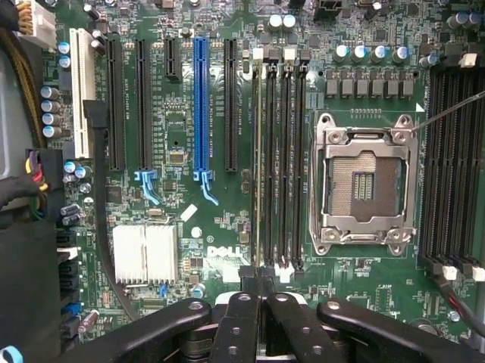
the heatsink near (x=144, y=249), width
~4.5 centimetres

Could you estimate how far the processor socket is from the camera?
~21.2 centimetres

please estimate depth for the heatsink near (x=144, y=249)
~21.7 centimetres

